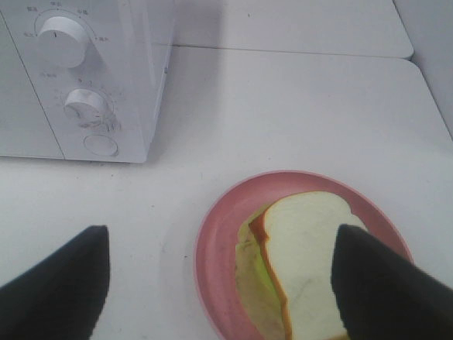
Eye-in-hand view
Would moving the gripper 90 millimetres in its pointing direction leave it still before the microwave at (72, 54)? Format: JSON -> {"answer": true}
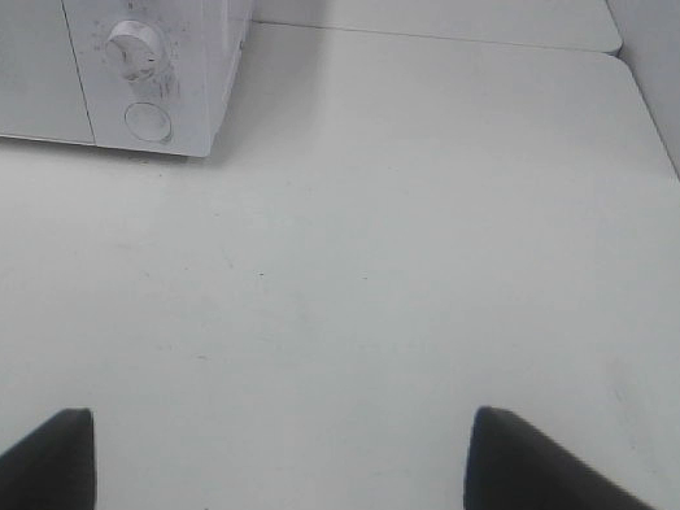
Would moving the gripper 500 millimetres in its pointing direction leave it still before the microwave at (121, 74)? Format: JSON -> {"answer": false}
